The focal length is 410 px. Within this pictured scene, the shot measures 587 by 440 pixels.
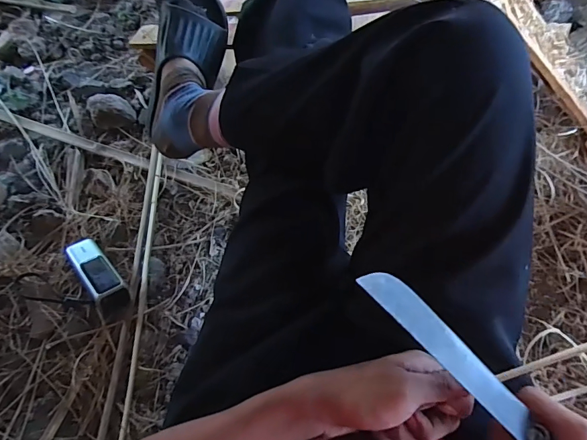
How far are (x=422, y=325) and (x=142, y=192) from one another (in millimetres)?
712

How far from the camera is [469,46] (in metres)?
0.289

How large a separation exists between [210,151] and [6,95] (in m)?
0.560

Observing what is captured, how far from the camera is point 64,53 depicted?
1131 mm

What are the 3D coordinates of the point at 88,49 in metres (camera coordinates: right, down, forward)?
(-0.580, -0.484, 1.134)

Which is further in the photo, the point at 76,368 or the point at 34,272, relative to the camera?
the point at 34,272

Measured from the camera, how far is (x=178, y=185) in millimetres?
855

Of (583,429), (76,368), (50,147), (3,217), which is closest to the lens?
(583,429)

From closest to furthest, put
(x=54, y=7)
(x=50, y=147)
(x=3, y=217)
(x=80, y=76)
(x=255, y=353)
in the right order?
(x=255, y=353)
(x=3, y=217)
(x=50, y=147)
(x=80, y=76)
(x=54, y=7)

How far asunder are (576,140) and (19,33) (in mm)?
1426

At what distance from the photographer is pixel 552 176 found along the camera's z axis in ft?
2.455

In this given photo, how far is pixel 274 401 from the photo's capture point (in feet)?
1.079

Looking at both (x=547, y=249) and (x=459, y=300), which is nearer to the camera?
(x=459, y=300)

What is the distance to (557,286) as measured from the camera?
0.732 m

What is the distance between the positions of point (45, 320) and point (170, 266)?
0.226 meters

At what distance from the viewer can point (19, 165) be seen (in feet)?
3.029

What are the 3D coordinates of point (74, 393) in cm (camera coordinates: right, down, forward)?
(-34.3, 27.0, 64.5)

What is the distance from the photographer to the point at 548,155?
2.452 ft

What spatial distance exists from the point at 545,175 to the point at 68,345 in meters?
0.882

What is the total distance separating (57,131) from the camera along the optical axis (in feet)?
3.143

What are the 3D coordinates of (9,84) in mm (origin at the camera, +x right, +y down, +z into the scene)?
(-750, -359, 1059)

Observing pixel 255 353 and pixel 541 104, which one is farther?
pixel 541 104

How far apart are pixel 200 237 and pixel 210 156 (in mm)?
207
